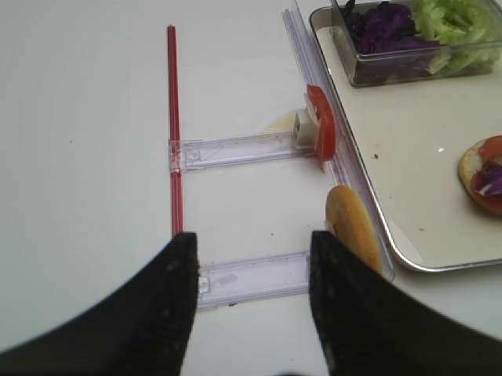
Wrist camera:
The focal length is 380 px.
Query: Check whether the red strip at column 176, row 191 lies right of the TCP. Answer yes or no.
Result: No.
Query: I want to know how far the red strip at column 176, row 191 is from the camera. [centimetres] Roughly is fine.
Result: 38 centimeters.
